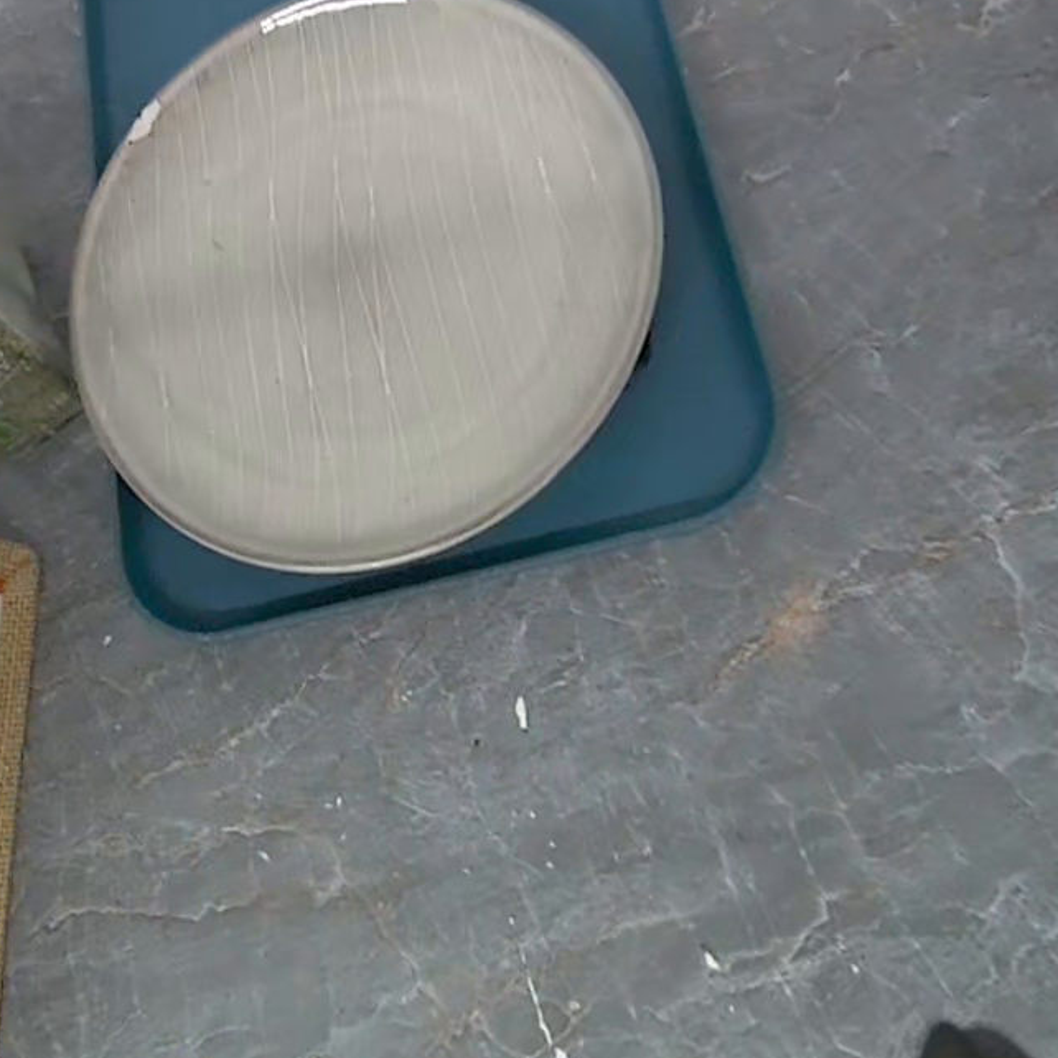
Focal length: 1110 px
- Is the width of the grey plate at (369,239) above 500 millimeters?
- Nope.
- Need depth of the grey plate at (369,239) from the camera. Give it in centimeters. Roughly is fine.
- 39 centimeters.
